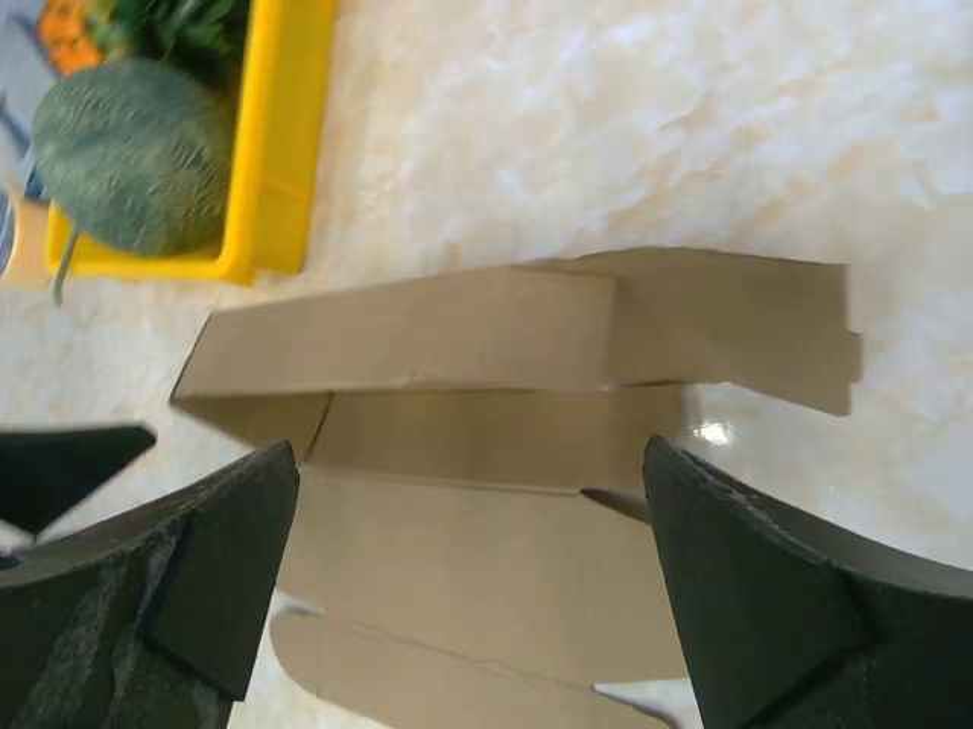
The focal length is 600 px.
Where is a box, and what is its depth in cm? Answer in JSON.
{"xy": [450, 406], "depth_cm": 32.0}
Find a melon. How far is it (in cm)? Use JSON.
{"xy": [133, 140], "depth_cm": 32.8}
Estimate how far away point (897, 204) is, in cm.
21.9
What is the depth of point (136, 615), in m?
0.079
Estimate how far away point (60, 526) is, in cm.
54.2
